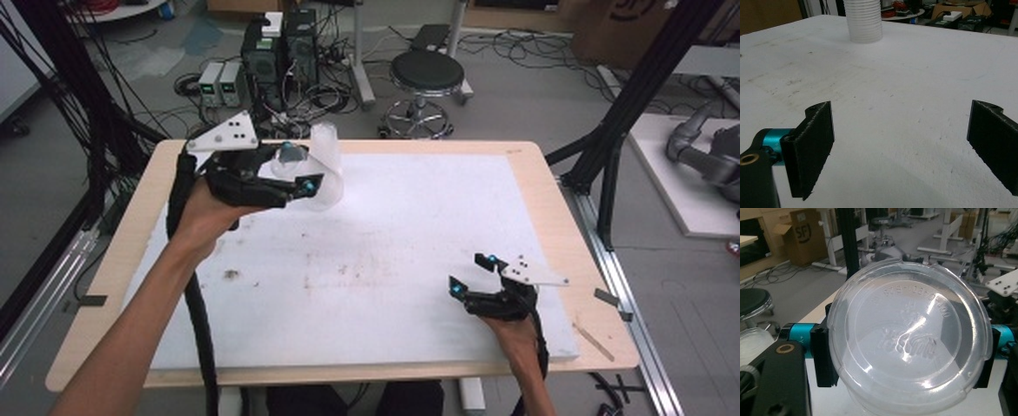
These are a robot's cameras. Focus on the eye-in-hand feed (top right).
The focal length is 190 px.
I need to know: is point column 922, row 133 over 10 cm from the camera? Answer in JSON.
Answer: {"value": true}
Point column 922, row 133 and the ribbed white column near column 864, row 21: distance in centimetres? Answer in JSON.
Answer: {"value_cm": 26.6}
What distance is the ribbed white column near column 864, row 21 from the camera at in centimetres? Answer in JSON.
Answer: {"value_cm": 35.4}
